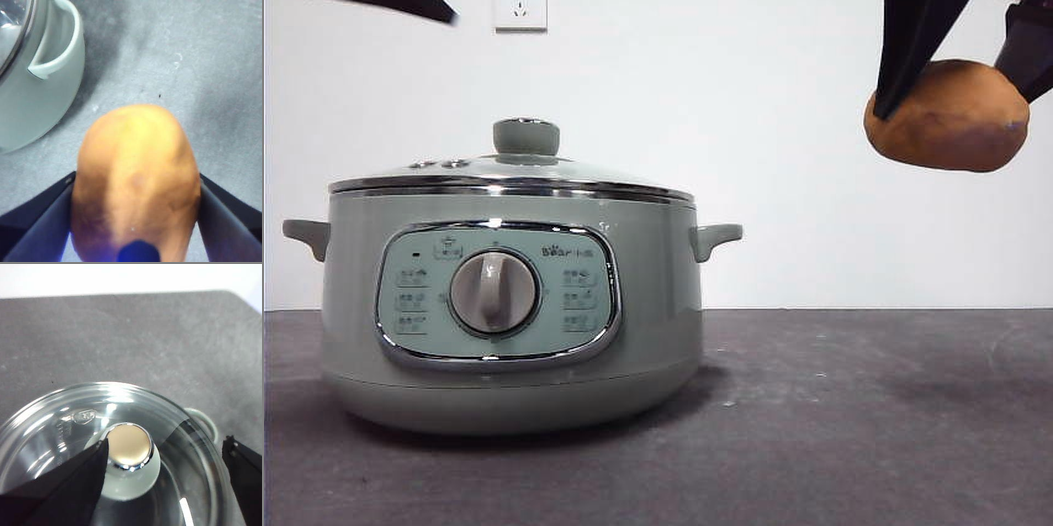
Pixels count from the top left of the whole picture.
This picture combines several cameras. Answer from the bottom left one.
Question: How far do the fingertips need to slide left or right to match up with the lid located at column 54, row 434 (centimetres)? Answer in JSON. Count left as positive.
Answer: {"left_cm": 13.0}

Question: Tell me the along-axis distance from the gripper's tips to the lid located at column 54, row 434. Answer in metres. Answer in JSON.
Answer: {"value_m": 0.139}

